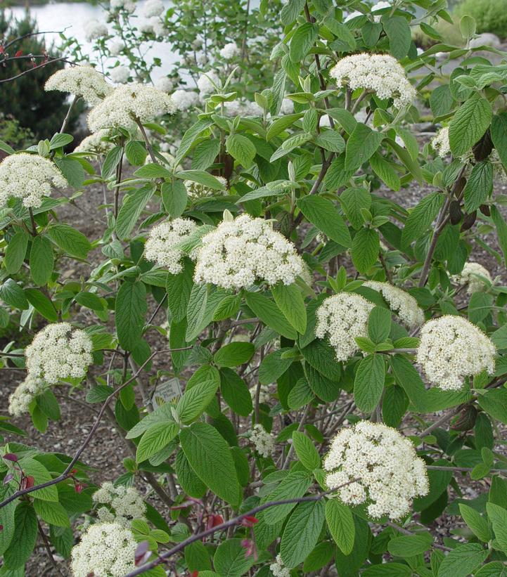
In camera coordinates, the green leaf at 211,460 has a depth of 781 mm.
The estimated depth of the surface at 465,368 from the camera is 795 mm.
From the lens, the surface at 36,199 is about 908 mm away.
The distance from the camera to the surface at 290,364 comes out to 929 mm.
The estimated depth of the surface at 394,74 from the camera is 863 mm.
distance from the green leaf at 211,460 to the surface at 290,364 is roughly 181 mm
